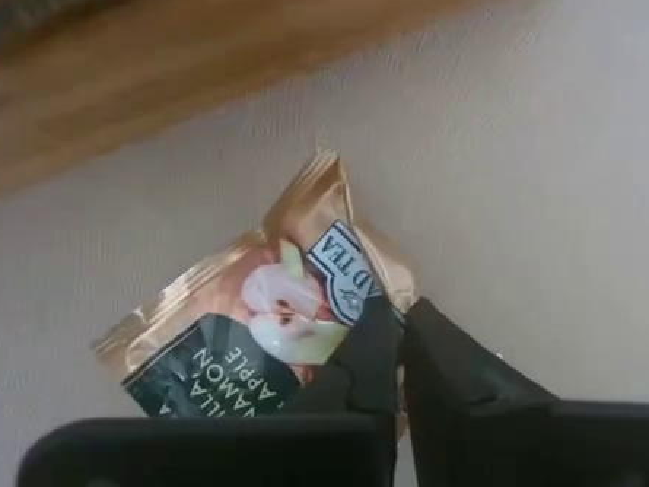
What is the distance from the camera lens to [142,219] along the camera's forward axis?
0.467 ft

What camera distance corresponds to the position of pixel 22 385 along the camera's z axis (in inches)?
5.55

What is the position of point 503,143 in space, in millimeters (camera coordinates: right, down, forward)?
(54, -30, 139)

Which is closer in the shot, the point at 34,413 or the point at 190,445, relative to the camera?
the point at 190,445

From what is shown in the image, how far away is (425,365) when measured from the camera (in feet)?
0.25

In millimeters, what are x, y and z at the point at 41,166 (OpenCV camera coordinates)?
(-83, -23, 142)

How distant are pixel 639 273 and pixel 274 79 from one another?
123 mm

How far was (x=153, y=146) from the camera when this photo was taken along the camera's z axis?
5.66 inches

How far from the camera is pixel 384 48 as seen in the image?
0.467ft

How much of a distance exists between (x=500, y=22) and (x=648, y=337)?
0.343 feet

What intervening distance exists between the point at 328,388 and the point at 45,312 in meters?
0.11

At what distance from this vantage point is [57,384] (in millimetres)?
141

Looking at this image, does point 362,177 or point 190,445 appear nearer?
point 190,445

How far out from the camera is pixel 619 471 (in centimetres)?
3.5

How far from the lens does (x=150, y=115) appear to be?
5.54 inches

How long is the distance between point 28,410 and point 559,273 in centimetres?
16.0

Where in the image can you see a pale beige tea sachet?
[236, 331]
